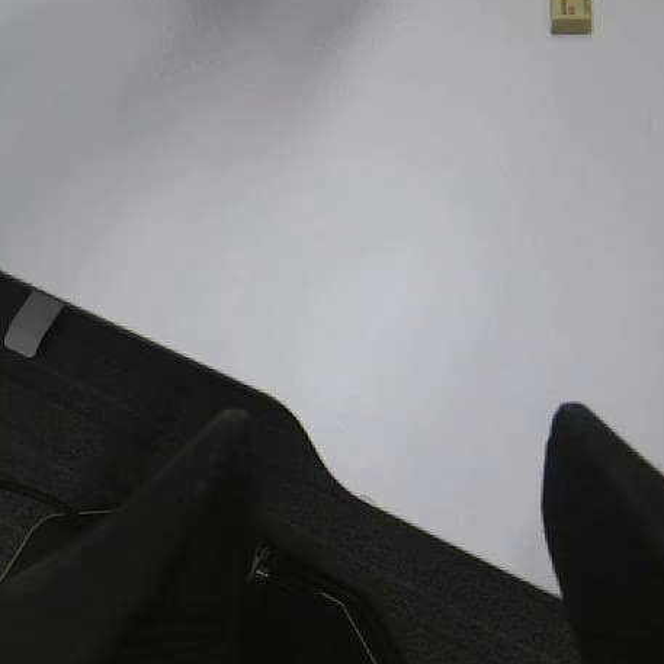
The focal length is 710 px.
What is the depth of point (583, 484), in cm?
9.9
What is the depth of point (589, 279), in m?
0.345
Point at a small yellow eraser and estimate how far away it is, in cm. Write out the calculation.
Position in the image: (579, 19)
Edges: (551, 13), (592, 13)
Span in pixels = 592 − 551 = 41 px
Actual span ≈ 2.2 cm
Depth = focal length × actual span / span in pixels = 710 × 2.2 / 41 = 38.1 cm
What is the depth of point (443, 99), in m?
0.390
